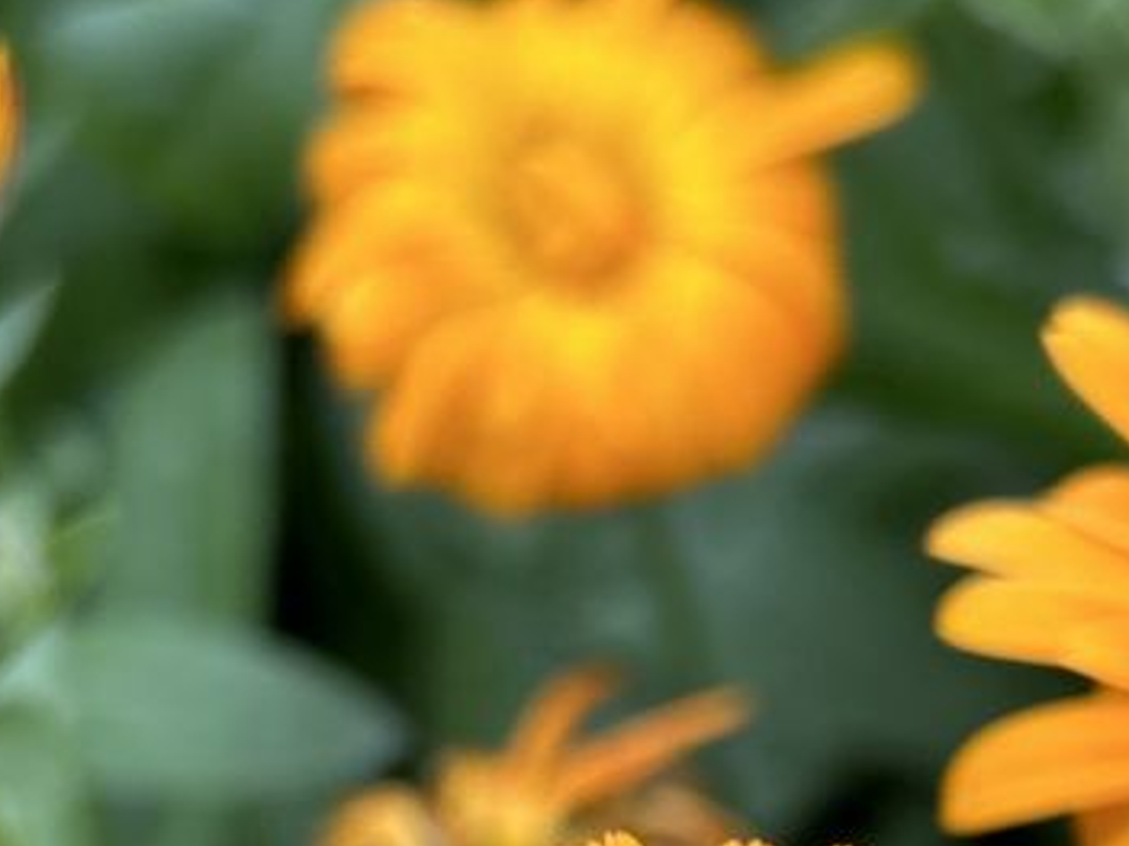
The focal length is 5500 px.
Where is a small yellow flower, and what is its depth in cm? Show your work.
Position in the image: (580, 223)
Opposite edges: (371, 426), (889, 43)
Size in the image = √((889 − 371)² + (426 − 43)²) = 644 px
True size ≈ 4.6 cm
Depth = focal length × true size / size in the image = 5500 × 4.6 / 644 = 39.3 cm
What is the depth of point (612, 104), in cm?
40.6
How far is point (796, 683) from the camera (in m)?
0.424
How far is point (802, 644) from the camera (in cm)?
42.6
